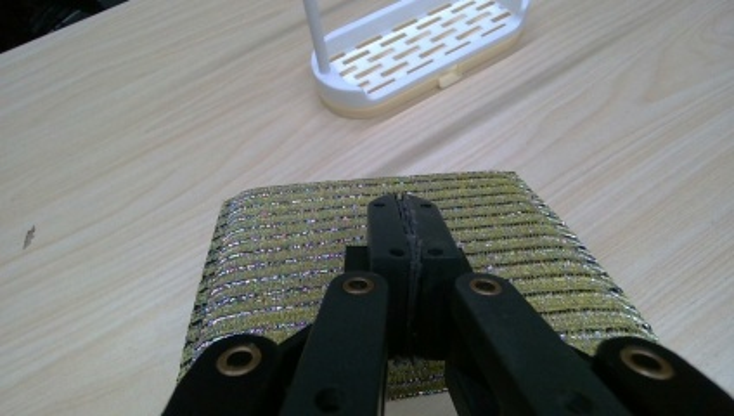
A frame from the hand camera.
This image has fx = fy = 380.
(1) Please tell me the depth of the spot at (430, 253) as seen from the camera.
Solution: 8.3 cm.
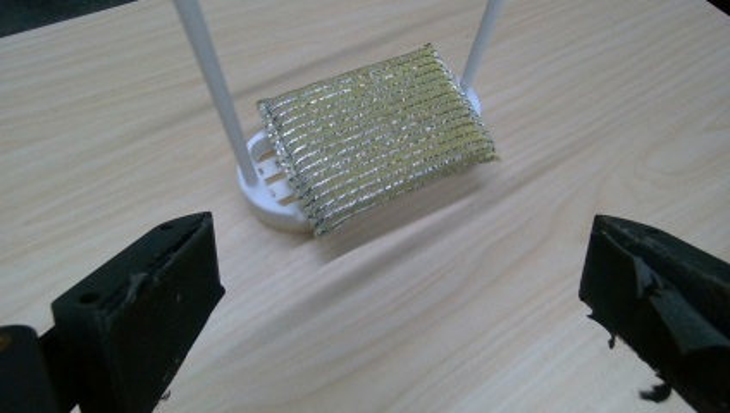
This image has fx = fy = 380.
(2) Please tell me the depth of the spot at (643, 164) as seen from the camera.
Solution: 27.3 cm.
